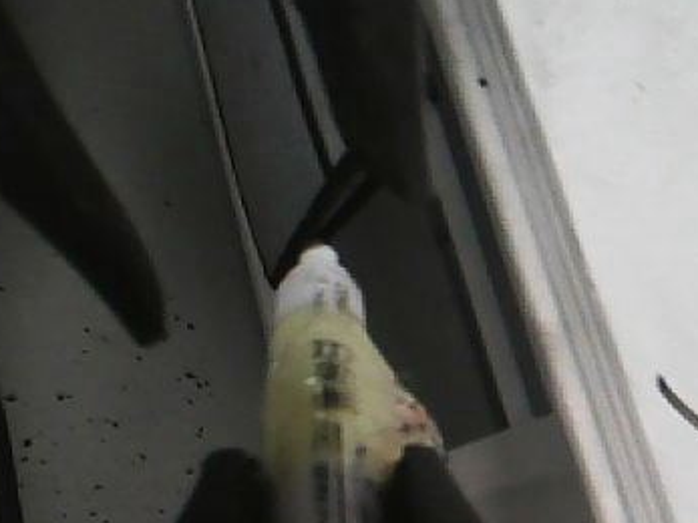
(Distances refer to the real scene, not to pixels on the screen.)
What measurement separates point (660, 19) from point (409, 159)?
0.163 metres

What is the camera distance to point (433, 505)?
98 mm

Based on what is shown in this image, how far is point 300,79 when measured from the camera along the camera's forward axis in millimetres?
525

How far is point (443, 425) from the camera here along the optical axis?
434 millimetres

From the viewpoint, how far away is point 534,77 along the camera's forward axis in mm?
286

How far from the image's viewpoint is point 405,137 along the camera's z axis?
0.439ft

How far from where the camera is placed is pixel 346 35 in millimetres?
123

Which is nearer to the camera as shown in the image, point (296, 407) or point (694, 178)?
point (296, 407)

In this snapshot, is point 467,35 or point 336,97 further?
point 467,35

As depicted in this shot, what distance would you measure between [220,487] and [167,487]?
41.08 inches

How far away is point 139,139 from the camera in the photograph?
1238 mm

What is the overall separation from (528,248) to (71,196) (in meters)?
0.174

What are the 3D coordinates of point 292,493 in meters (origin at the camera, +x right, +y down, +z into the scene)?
(-0.006, 0.024, 0.103)

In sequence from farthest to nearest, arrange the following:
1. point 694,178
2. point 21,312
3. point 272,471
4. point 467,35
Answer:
point 21,312 → point 467,35 → point 694,178 → point 272,471

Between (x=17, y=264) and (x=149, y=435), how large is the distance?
268mm

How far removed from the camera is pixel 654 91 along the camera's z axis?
27.0 centimetres

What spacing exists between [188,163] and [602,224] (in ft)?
3.329

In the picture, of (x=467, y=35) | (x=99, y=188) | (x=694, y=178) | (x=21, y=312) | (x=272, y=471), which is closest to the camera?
(x=272, y=471)

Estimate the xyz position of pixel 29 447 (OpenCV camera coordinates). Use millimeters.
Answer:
(-358, 208, 1098)

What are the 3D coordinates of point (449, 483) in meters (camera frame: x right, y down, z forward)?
(0.011, 0.023, 0.103)

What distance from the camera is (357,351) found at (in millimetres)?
128

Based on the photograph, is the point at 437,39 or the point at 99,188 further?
the point at 437,39

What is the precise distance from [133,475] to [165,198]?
0.341m
